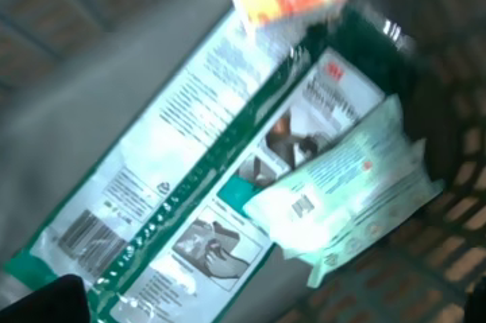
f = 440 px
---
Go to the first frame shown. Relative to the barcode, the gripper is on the right.
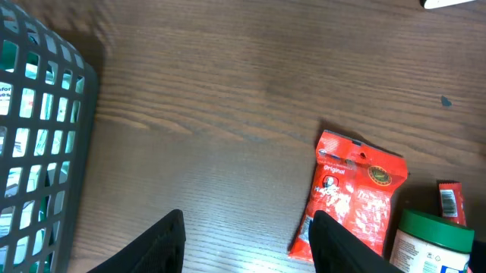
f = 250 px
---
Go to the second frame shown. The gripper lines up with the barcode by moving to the right.
